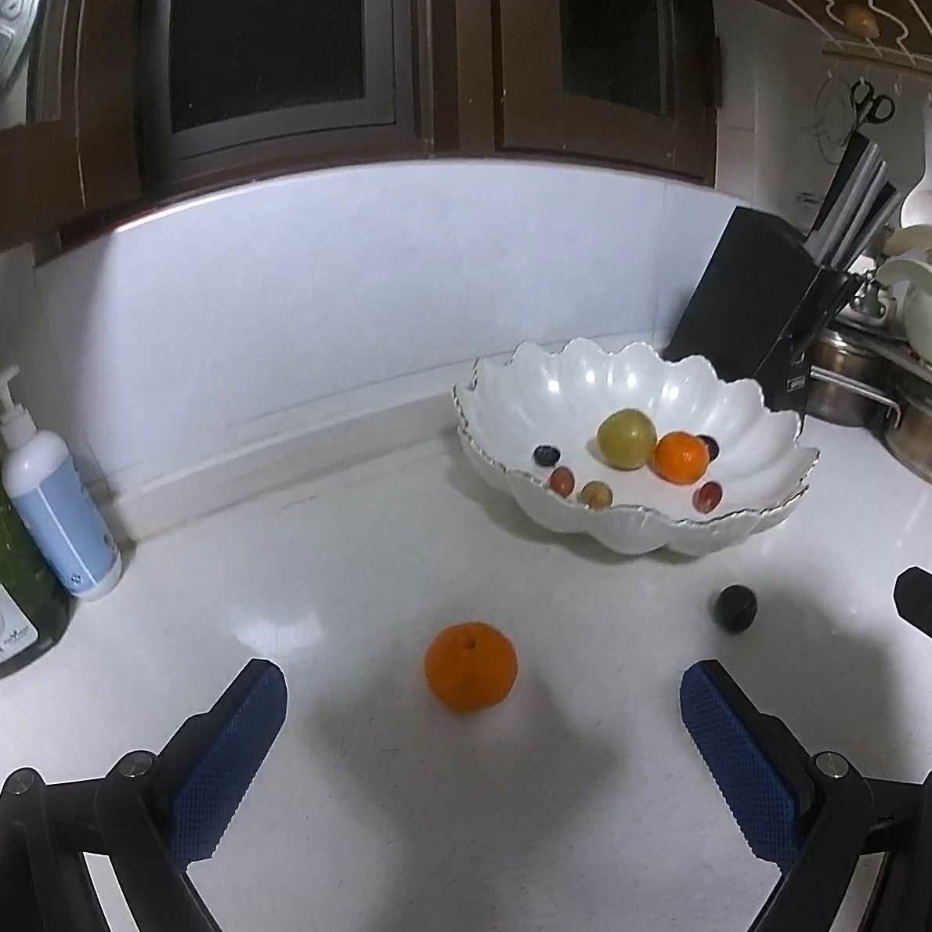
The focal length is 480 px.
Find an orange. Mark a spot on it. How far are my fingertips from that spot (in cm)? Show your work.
Where the fingertips would meet: pixel (482, 651), depth ≈ 13.1 cm
Orange: pixel (470, 666), depth ≈ 21.8 cm
Ahead = object depth − fingertip depth = 21.8 − 13.1 = 8.7 cm
Right of the fingertips ≈ -0.6 cm
Down from the fingertips ≈ 3.1 cm
Total distance = √(ahead² + right² + down²) = √(8.7² + (-0.6)² + 3.1²) = 9.3 cm
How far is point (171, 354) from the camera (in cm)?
29.0
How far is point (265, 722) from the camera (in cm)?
9.2
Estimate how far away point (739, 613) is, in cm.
25.4
